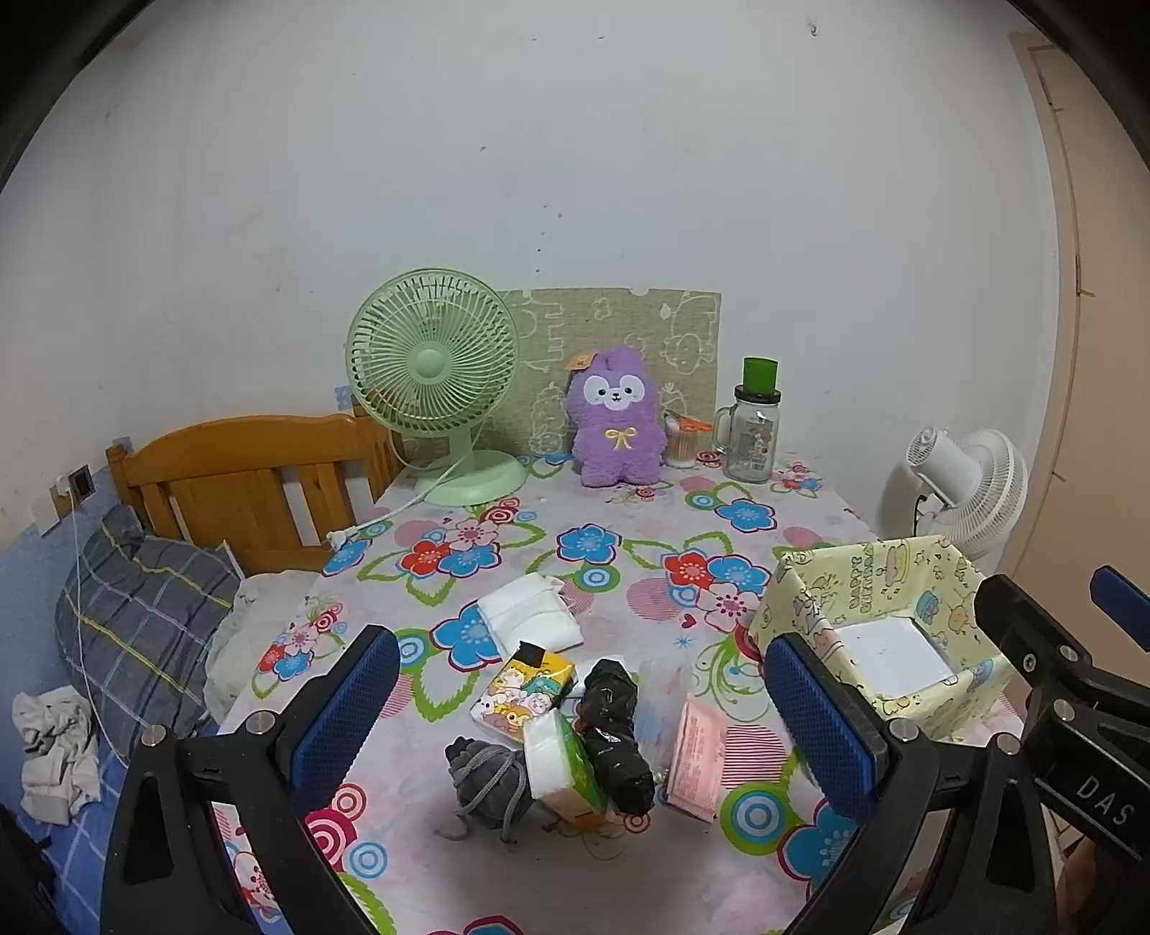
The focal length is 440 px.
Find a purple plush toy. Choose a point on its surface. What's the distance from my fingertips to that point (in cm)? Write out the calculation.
Where the fingertips would meet: pixel (579, 618), depth ≈ 13.1 cm
Purple plush toy: pixel (615, 425), depth ≈ 62.7 cm
Ahead = object depth − fingertip depth = 62.7 − 13.1 = 49.6 cm
Right of the fingertips ≈ 5.1 cm
Down from the fingertips ≈ -14.5 cm
Distance = √(ahead² + right² + down²) = √(49.6² + 5.1² + (-14.5)²) = 51.9 cm
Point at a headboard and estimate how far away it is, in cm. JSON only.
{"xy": [245, 482], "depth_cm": 73.7}
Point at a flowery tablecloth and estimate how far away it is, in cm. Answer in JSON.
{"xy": [727, 518], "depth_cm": 55.6}
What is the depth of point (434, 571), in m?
0.47
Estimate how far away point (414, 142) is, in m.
0.51
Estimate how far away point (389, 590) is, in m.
0.44
